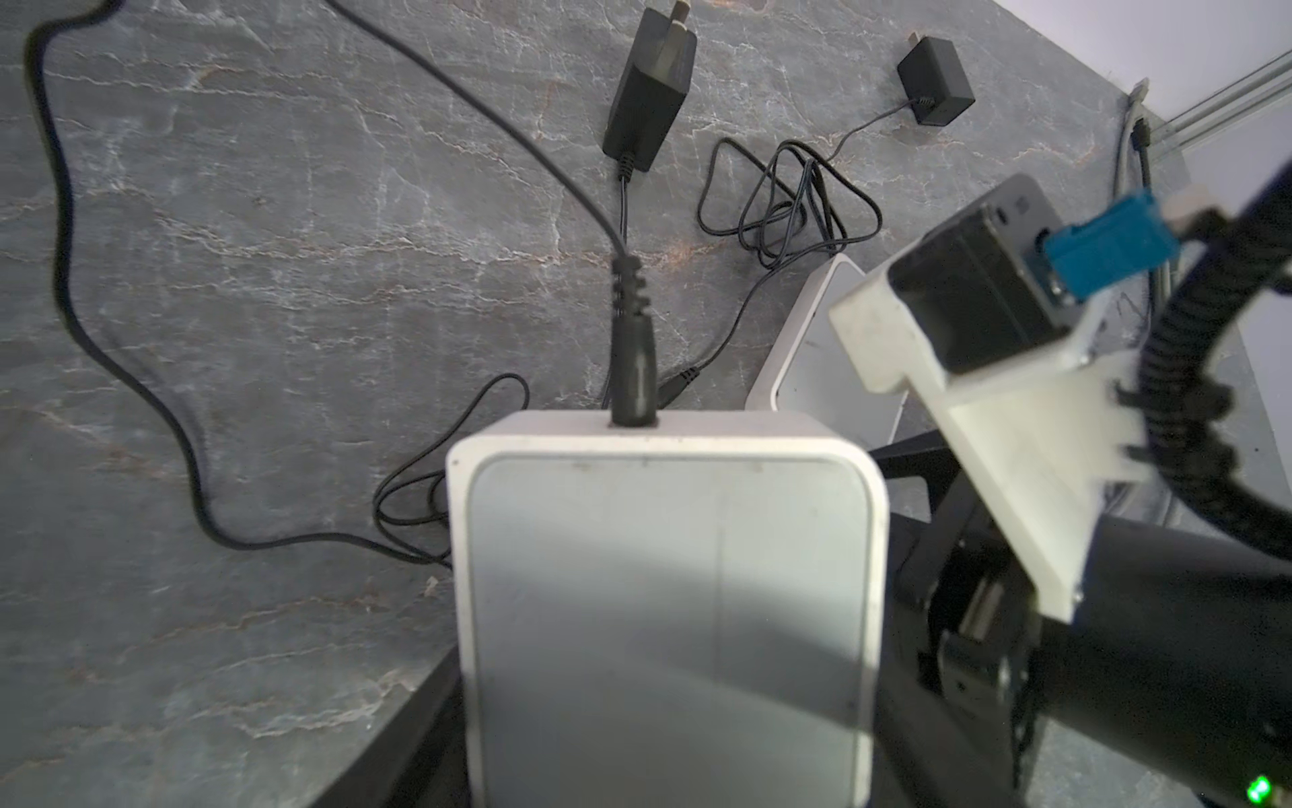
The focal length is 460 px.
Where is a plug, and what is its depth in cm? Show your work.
Position in the image: (653, 91)
Endpoints: (623, 73), (686, 95)
Span in the image = √((686 − 623)² + (95 − 73)²) = 67 px
Real span ≈ 2.8 cm
Depth = focal length × real span ÷ span in the image = 460 × 2.8 ÷ 67 = 19.2 cm
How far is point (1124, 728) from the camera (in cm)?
10.8
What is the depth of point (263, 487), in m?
0.148
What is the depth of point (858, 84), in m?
0.328
